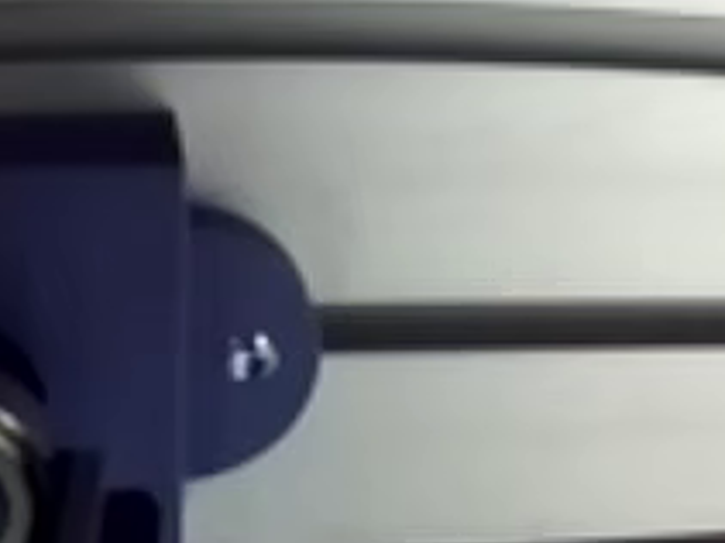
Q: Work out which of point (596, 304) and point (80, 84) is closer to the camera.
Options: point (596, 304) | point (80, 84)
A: point (80, 84)
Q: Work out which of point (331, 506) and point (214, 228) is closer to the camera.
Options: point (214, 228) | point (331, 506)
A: point (214, 228)
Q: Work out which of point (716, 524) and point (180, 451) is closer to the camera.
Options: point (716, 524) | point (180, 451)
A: point (180, 451)
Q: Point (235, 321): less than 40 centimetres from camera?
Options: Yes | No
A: Yes
